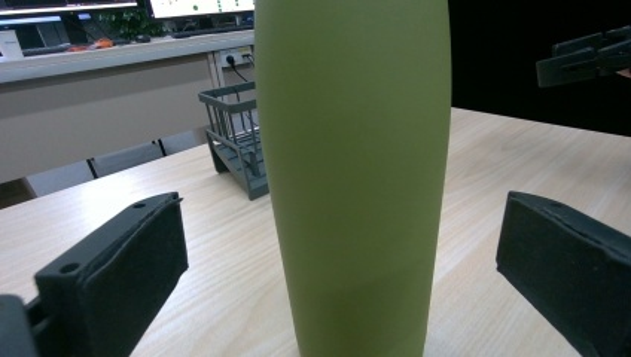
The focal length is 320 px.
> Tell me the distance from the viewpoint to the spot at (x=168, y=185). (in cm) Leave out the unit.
39.8
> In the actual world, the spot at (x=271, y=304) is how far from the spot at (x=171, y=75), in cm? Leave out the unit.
153.4
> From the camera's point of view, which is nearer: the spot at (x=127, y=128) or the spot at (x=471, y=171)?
spot at (x=471, y=171)
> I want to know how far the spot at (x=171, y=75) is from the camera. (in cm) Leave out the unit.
149.5
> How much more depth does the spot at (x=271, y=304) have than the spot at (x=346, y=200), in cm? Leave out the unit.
11.7
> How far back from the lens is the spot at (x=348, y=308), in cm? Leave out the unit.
12.7
